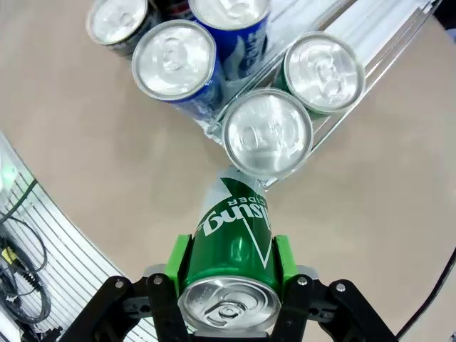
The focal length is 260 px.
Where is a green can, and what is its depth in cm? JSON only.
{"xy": [231, 284], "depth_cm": 9.7}
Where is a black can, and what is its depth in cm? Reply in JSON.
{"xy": [116, 23], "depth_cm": 15.4}
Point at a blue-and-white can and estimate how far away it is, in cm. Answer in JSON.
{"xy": [176, 68], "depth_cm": 14.0}
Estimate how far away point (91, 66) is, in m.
0.282
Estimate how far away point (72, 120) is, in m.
0.294
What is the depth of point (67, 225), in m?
0.461
